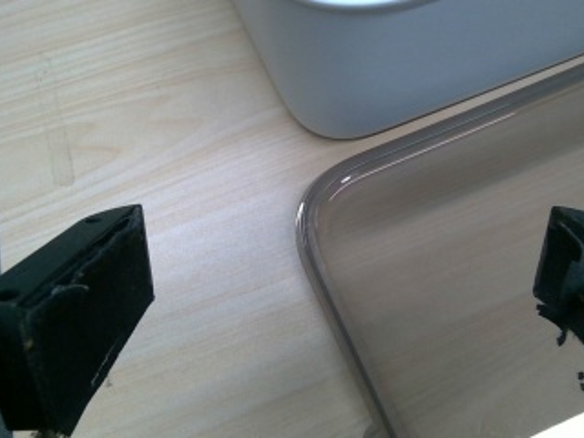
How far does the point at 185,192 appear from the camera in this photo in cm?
18.2

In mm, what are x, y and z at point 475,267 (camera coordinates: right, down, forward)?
(74, 20, 156)

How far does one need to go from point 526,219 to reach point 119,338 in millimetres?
157

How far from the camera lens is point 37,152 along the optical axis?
198 millimetres

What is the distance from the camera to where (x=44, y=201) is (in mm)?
187

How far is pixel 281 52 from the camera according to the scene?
14.9 cm

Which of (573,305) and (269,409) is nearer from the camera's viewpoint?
(573,305)

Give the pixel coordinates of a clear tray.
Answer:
(479, 274)

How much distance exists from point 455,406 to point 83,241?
0.132 meters

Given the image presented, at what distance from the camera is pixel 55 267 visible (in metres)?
0.069

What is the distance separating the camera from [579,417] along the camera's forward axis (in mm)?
133

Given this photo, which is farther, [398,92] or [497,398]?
[398,92]

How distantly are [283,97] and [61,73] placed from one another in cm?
12.5

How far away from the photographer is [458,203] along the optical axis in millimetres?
167

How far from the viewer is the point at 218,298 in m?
0.162

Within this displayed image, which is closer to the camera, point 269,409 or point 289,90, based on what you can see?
point 269,409

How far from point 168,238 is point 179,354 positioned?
0.049m

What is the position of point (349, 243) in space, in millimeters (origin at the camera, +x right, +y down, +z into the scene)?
(24, 10, 165)
